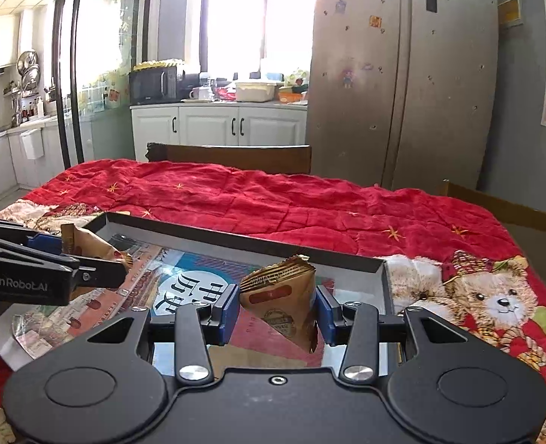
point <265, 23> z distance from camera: 1.77 m
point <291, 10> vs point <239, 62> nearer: point <291, 10>
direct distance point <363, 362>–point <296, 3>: 2.30 m
